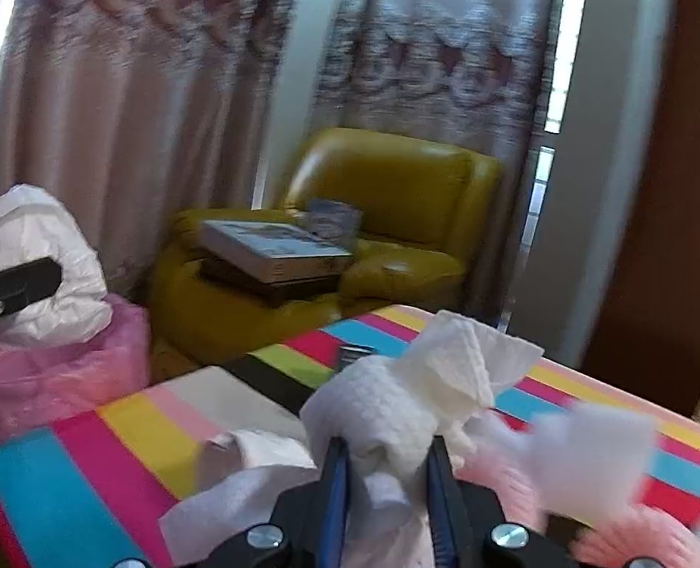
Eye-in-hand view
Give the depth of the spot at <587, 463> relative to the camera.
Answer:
0.18 metres.
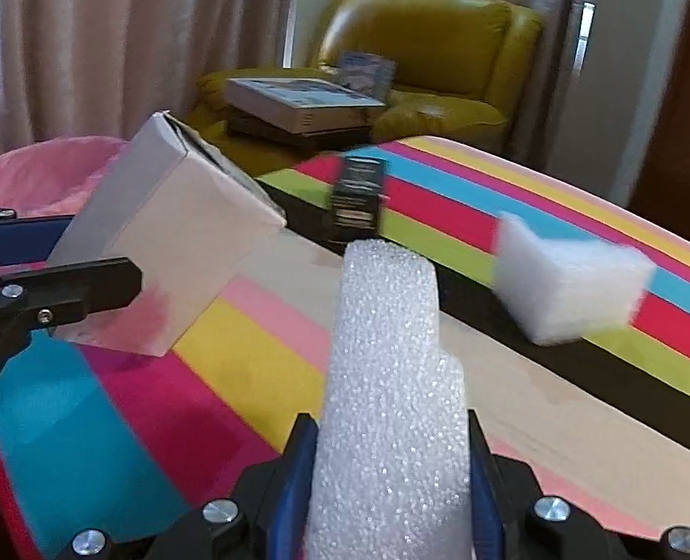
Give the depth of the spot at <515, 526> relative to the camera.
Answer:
0.07 metres.
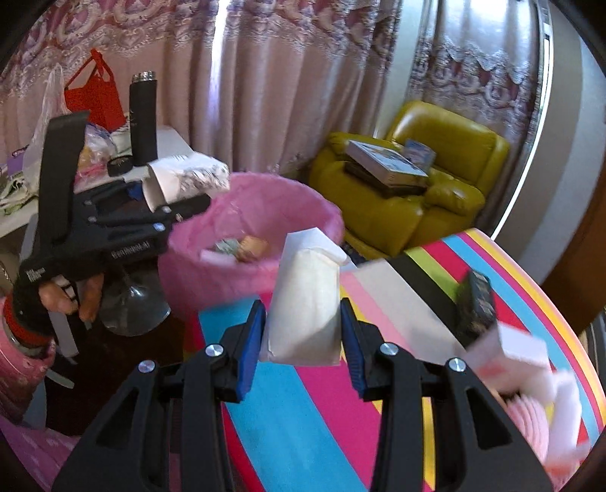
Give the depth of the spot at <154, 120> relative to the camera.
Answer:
0.37 metres.
